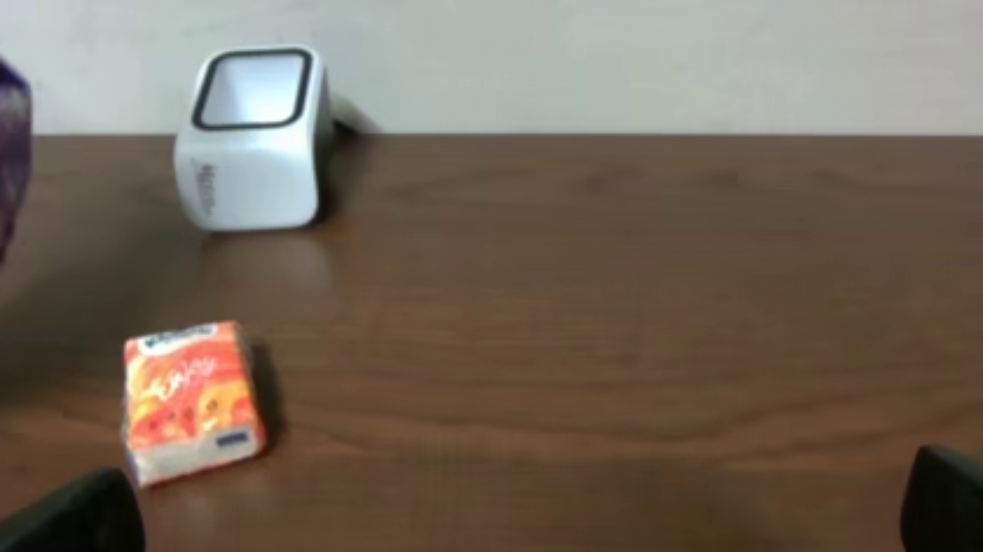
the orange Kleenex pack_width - 2.1 in
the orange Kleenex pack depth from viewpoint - 12.1 in
